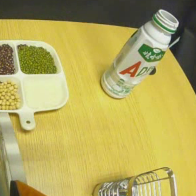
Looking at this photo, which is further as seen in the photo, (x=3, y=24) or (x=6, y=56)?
(x=3, y=24)

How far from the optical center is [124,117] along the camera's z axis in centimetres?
40.3

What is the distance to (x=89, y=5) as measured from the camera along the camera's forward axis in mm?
602

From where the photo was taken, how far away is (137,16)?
71.1 centimetres

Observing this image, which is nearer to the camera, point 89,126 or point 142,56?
point 142,56

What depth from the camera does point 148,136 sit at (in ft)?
1.330

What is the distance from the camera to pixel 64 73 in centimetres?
40.1

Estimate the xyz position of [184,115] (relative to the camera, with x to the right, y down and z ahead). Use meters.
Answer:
(0.208, 0.043, 0.480)

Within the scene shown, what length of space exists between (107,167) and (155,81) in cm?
25.7

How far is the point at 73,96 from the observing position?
379 mm

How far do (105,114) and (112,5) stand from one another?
437 millimetres

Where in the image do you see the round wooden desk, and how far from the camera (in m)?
(98, 145), 0.350 m

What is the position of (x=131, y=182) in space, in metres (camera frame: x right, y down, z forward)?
(0.047, 0.105, 0.234)

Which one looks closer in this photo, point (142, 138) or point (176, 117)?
point (142, 138)

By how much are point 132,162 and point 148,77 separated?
22.5cm

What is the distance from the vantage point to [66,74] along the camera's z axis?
399 millimetres

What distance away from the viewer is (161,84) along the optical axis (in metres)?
0.499

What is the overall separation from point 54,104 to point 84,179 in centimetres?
14.0
